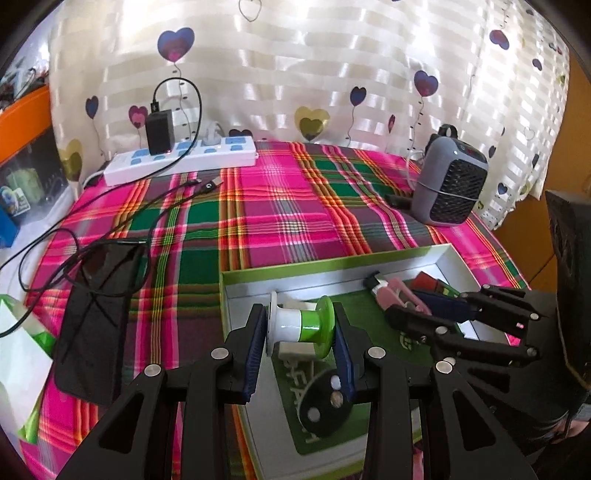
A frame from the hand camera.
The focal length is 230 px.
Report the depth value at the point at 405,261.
208 mm
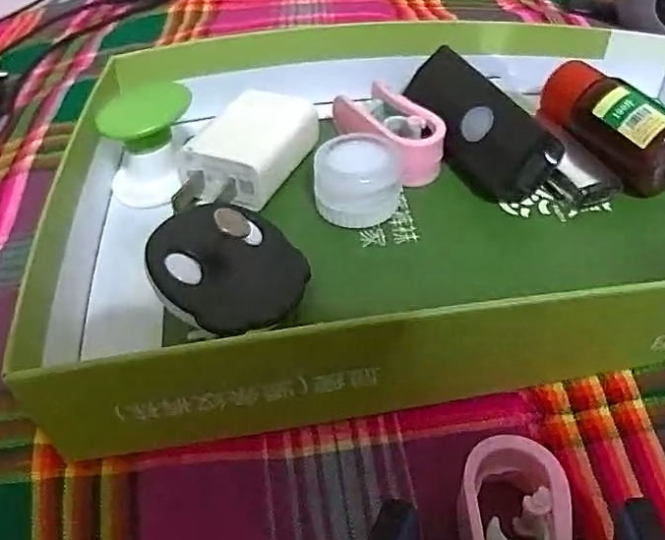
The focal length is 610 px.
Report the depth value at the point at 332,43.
220 mm
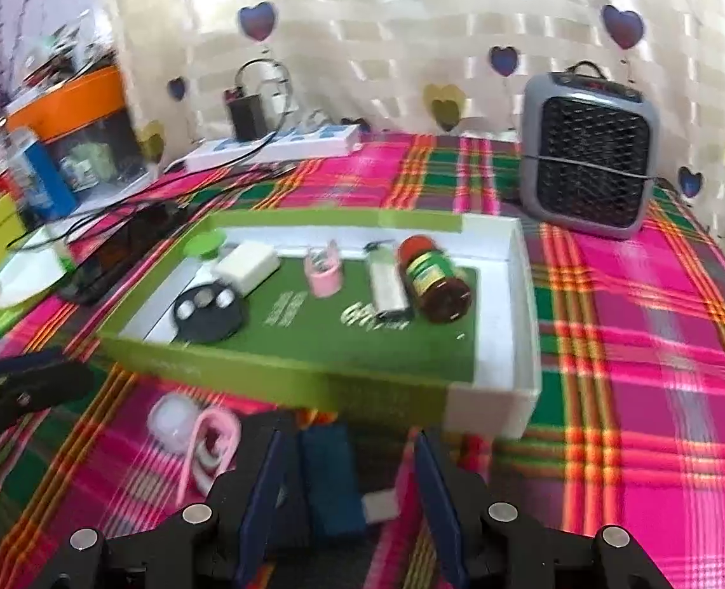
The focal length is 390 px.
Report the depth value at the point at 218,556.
61 mm
